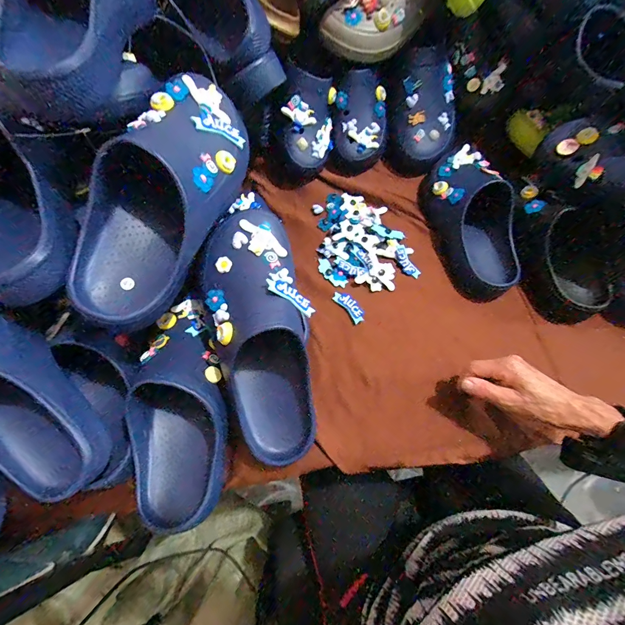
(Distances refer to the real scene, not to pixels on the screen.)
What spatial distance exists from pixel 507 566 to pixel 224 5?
0.67 m

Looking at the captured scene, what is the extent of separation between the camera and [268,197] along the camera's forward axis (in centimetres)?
60.7

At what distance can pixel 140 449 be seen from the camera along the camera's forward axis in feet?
1.30

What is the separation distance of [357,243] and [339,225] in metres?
0.05

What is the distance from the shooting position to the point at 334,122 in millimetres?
583

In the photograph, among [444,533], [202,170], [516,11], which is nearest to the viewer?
[202,170]

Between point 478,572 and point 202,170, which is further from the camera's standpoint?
point 202,170

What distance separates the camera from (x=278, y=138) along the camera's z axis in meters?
0.58

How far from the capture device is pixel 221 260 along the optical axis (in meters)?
0.39

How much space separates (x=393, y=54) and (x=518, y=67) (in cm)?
33.6

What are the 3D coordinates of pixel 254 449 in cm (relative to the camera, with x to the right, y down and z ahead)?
(-6.8, 16.2, 39.4)

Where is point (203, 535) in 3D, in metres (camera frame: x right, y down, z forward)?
(-0.261, 0.534, 0.796)

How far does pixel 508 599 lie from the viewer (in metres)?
0.20

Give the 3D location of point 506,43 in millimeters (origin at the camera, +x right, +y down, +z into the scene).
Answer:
(375, -519, 642)

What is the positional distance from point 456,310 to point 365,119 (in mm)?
366

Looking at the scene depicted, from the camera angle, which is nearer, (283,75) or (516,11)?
(283,75)

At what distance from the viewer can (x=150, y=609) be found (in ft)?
2.24

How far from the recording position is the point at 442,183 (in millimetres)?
556

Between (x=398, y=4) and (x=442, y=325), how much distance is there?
49.4 cm

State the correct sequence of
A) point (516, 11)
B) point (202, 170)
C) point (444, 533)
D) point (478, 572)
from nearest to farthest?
point (478, 572)
point (202, 170)
point (444, 533)
point (516, 11)

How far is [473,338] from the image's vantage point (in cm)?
49.7

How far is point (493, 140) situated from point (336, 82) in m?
0.33

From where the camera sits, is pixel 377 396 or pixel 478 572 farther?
pixel 377 396
